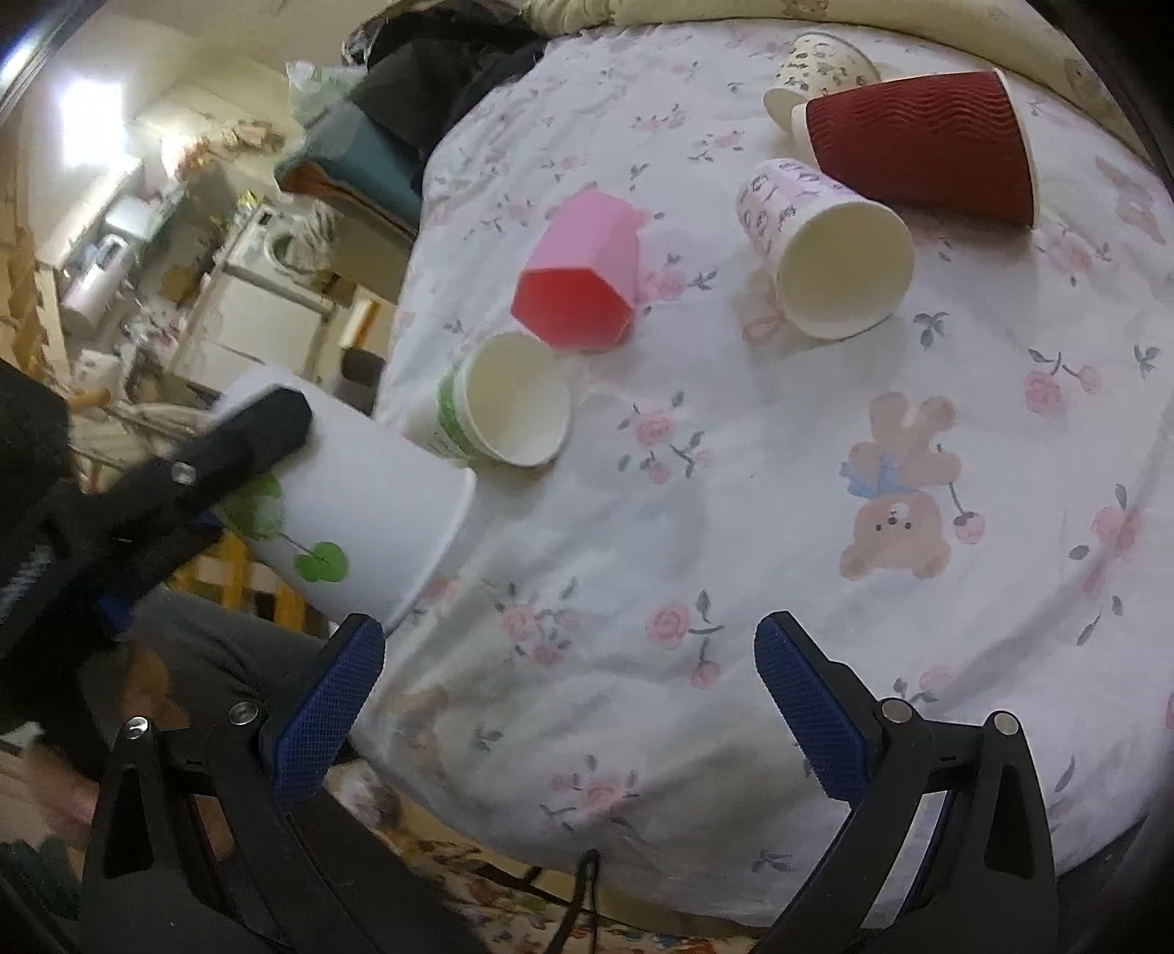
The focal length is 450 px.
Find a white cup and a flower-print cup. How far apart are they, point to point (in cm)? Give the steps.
White cup: pixel (503, 405), depth ~ 23.5 cm
Flower-print cup: pixel (837, 253), depth ~ 13.3 cm
Offset across the image ~ 14.4 cm
Depth offset = 23.5 - 13.3 = 10.2 cm
Total distance = sqrt(offset across the image**2 + depth offset**2) = sqrt(14.4**2 + 10.2**2) = 17.6 cm
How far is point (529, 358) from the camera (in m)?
0.240
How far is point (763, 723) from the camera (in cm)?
13.9
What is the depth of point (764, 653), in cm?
10.7
